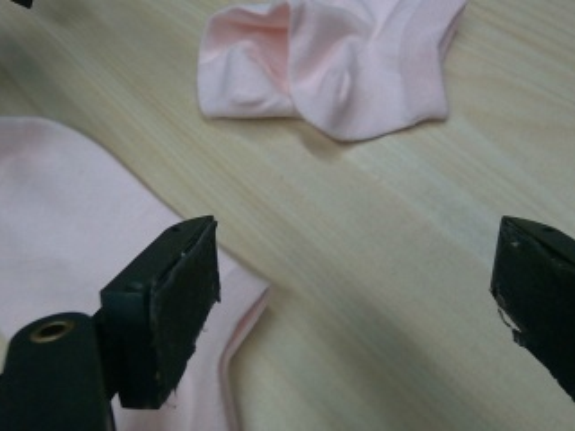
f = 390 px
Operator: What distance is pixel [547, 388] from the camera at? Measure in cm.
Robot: 12.6 cm.
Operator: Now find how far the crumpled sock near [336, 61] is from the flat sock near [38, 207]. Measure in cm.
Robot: 15.4 cm.
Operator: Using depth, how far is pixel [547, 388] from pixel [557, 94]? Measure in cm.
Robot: 12.5 cm.
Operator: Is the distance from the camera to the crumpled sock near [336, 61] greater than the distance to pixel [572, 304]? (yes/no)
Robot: Yes.
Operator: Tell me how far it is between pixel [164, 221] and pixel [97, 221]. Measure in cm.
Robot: 3.2 cm.
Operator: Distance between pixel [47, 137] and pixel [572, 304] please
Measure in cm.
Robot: 23.0 cm.
